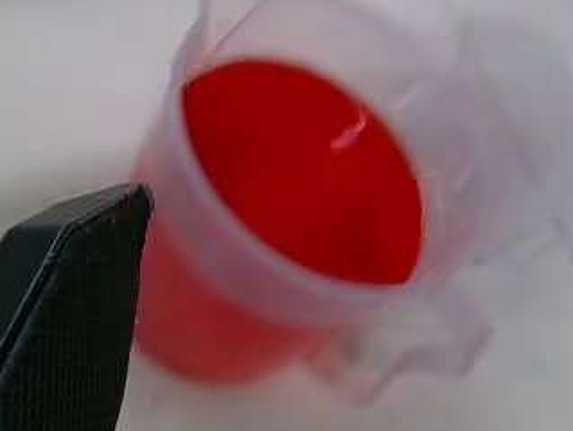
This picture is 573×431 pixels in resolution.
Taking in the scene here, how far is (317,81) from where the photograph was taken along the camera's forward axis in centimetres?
21.1

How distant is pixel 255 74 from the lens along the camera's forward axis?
20.4 centimetres

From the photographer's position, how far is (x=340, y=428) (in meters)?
0.260

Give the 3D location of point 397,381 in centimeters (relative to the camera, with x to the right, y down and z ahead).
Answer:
(4.3, 6.4, 27.6)

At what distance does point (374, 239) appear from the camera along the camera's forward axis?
209mm

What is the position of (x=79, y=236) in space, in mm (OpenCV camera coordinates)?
(-22, 2, 78)

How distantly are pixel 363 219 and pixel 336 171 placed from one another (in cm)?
1.7

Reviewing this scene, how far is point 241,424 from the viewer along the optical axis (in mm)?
247

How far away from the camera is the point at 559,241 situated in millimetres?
349

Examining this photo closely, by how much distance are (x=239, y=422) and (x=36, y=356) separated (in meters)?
0.189

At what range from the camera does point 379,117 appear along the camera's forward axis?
22.0 cm

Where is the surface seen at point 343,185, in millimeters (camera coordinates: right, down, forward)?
(17, -9, 213)

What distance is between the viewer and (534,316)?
319 mm

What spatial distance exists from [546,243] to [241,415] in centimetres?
18.1

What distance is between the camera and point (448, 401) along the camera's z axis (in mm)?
281
